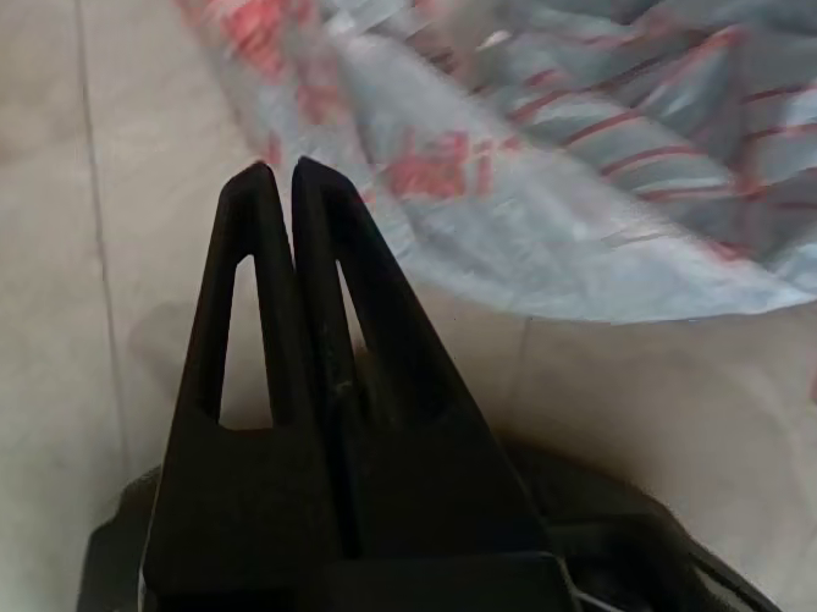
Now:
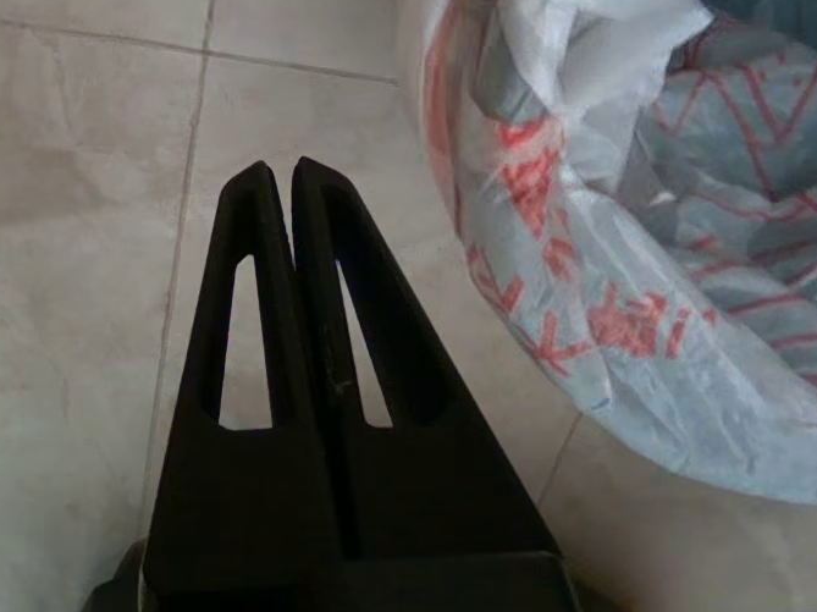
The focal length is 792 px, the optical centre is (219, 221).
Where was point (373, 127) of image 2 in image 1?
hidden
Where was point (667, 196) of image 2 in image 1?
[500, 35]
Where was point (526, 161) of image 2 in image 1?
[240, 7]
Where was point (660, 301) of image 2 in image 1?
[461, 138]
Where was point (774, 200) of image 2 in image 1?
[627, 23]
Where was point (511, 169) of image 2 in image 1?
[229, 18]
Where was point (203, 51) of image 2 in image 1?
out of view
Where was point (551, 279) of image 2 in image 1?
[312, 128]
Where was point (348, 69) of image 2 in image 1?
out of view
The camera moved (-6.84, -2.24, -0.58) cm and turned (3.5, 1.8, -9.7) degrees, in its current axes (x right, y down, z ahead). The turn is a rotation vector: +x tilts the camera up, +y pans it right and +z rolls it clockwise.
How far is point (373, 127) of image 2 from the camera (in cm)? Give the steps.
Match in image 1: hidden, so can't triangulate
Depth by eye ≈ 48.5 cm
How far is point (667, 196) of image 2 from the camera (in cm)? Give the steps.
Match in image 1: (500, 35)
Lens distortion: small
Corrected for the turn = (500, 35) rotated by (-3.5, -1.8, 9.7) degrees = (492, 133)
Parallax in x = 492 − 667 = -175 px
Pixels from centre = 492 − 219 = 273 px
Depth = (focal length × move right − pixels from centre × move ahead) ÷ parallax = (792 × (-6.84) − 273 × (-0.58)) ÷ (-175) = (-5417.28 − (-158.34)) ÷ (-175) = -5258.94 ÷ (-175) = 30.1 cm
